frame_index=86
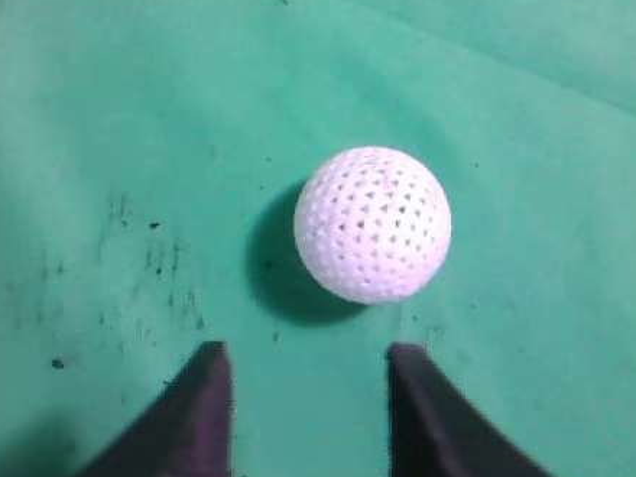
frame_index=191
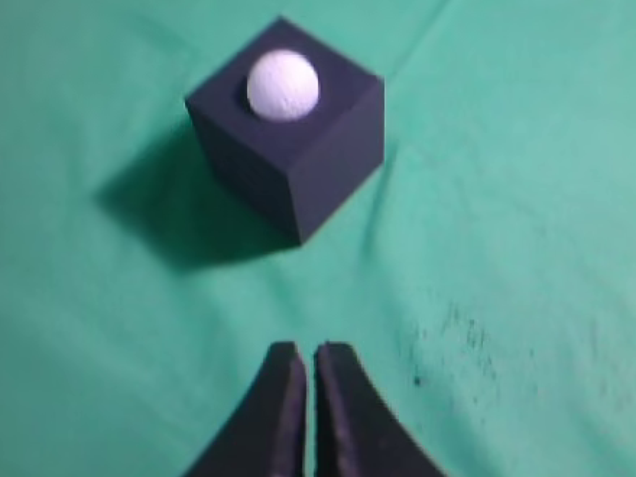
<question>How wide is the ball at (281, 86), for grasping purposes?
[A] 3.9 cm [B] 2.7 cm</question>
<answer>A</answer>
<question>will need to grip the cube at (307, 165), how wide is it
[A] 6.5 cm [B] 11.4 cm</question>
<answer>B</answer>
